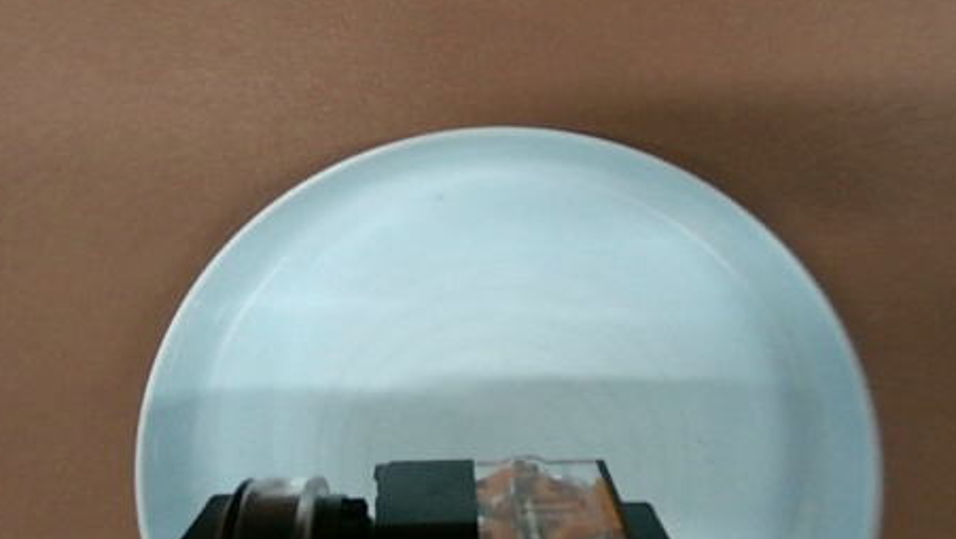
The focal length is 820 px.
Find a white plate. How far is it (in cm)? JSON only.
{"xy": [465, 293], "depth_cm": 21.1}
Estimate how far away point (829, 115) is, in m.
0.208
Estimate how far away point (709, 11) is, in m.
0.205
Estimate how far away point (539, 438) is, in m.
0.216
